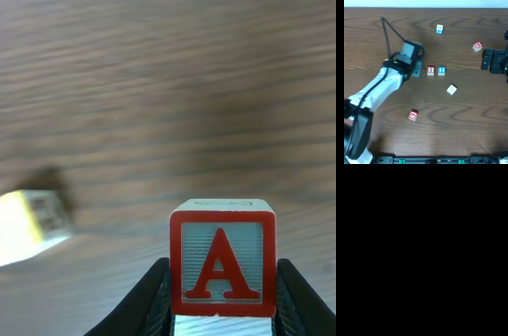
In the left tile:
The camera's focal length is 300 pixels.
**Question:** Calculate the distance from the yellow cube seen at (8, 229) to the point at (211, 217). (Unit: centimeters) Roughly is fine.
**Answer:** 12 centimeters

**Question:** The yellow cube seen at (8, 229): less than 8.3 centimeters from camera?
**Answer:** no

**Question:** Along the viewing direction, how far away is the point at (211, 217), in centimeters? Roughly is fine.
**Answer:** 8 centimeters

